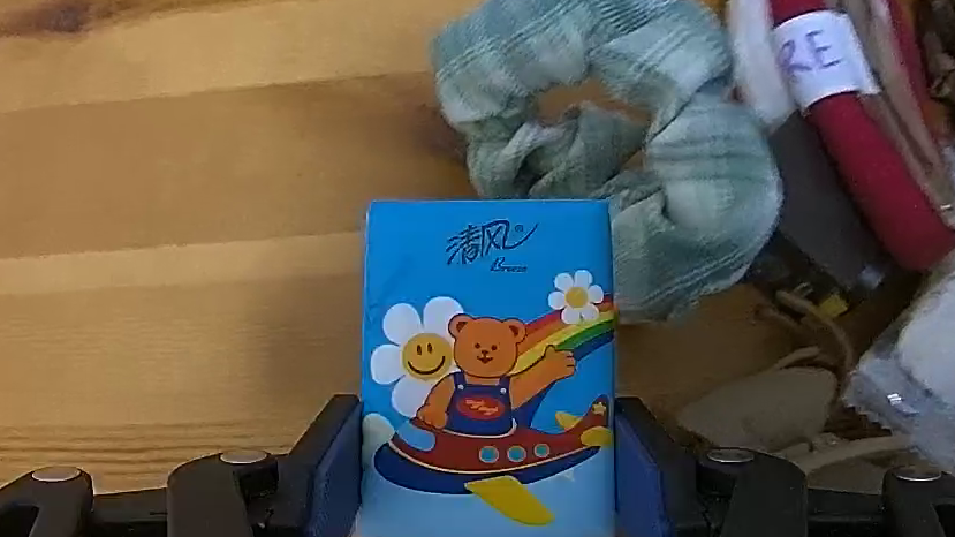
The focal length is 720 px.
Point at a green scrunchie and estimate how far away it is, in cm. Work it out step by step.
Pixel: (607, 138)
Opposite edges: (476, 5), (765, 243)
Size in the image = sqrt((765 - 476)**2 + (243 - 5)**2) = 374 px
Physical size ~ 7.9 cm
Depth = focal length * physical size / size in the image = 720 * 7.9 / 374 = 15.2 cm
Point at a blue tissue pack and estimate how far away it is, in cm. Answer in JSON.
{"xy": [489, 357], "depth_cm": 12.3}
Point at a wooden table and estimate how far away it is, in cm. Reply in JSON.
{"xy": [204, 104], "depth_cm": 18.6}
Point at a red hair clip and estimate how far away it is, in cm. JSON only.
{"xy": [849, 104], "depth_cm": 15.0}
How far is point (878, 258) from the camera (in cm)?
15.5
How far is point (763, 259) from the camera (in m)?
0.163
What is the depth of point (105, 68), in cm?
18.7
